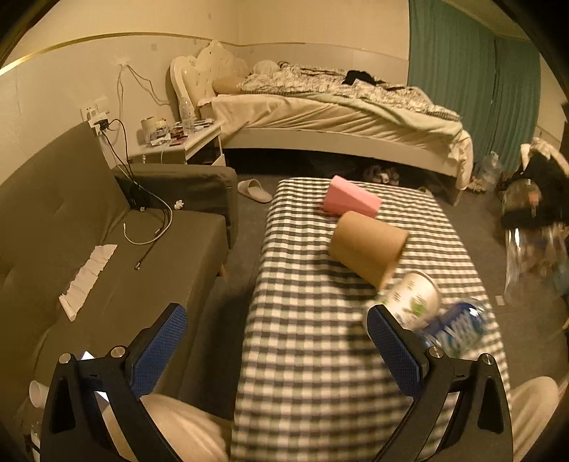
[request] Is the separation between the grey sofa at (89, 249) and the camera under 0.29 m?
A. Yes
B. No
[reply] B
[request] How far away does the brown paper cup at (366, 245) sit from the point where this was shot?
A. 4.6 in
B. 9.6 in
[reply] B
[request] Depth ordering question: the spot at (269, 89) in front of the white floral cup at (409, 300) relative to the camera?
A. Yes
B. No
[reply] B
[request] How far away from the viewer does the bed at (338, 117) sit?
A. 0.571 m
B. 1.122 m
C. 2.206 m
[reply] B
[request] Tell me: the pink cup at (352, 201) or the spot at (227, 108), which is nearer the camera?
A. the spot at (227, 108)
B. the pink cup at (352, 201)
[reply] B
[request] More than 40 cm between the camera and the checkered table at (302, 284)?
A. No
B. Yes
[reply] A
